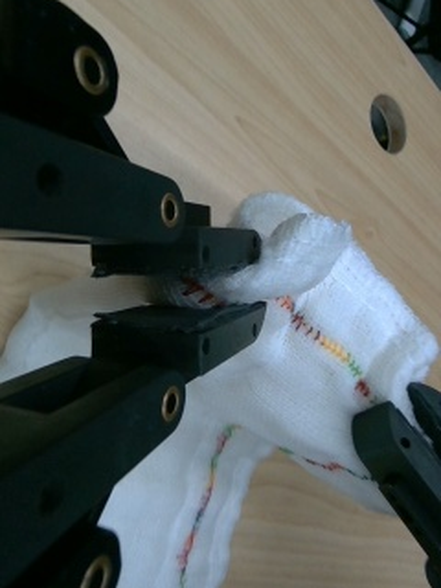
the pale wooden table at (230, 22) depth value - 9 inches
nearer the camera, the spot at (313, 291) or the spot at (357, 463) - the spot at (313, 291)
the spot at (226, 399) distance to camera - 5 inches
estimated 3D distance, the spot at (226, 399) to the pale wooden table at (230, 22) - 9 inches
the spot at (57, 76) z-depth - 2 inches
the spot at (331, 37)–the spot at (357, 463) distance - 11 inches
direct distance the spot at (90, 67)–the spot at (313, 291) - 3 inches
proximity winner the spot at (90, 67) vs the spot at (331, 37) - the spot at (90, 67)
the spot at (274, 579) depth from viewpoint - 10 inches
